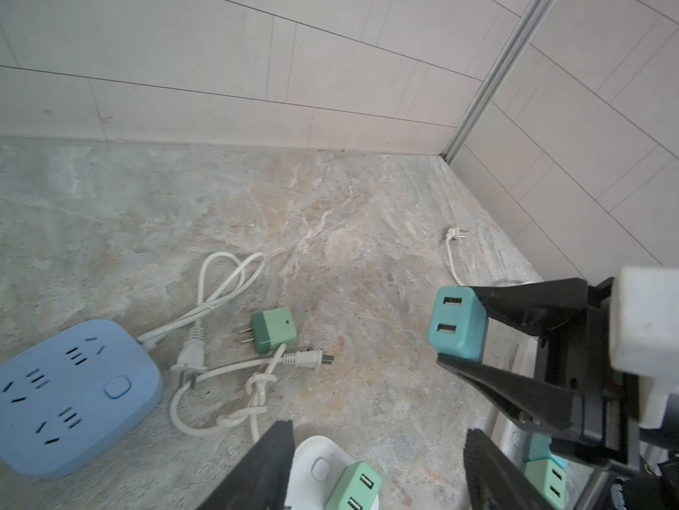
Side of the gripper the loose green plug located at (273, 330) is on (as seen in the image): left
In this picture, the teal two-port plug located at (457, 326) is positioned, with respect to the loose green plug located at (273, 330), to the right.
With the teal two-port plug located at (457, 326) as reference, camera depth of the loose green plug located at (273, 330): farther.
